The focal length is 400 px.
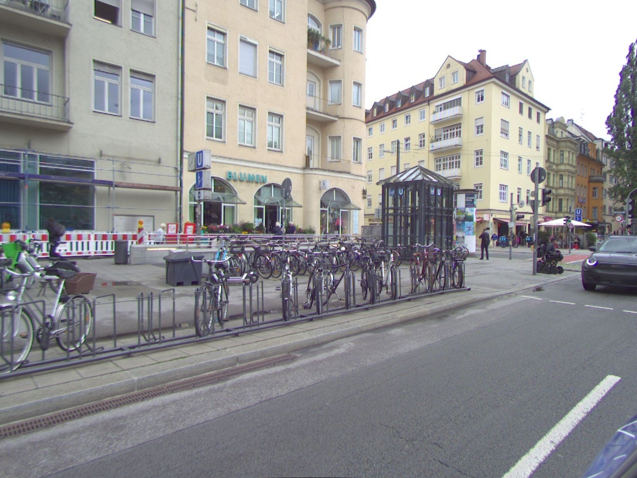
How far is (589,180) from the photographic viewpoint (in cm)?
6665

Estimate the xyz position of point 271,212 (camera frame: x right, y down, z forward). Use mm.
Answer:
(-3356, -1850, 28320)

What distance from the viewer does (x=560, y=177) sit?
56.6 m

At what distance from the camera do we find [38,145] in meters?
16.0

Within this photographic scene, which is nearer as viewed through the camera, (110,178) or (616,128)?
(110,178)

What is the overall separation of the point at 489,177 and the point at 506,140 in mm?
5255

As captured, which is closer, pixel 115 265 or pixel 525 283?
pixel 525 283

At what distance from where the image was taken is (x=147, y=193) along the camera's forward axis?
1900 centimetres

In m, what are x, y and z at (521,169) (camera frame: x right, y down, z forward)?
(24.68, -8.19, 48.35)

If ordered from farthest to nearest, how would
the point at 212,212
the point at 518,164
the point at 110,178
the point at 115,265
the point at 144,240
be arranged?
the point at 518,164, the point at 212,212, the point at 110,178, the point at 144,240, the point at 115,265

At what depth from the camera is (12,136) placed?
15458 millimetres

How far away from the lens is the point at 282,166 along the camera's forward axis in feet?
79.4

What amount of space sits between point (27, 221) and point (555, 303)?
18.1 meters

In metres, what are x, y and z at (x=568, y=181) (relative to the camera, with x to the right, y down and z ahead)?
(35.20, -7.87, 56.11)

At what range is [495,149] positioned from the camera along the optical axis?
43.3 m

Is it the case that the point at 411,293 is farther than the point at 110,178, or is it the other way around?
the point at 110,178

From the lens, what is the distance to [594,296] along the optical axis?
31.3 feet

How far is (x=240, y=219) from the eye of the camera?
22.4 meters

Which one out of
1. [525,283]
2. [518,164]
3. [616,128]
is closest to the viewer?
[525,283]

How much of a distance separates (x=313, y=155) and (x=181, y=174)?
10.7 m

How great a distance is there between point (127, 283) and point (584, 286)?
488 inches

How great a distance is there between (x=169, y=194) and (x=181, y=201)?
1088 mm

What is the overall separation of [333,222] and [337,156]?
21.3ft
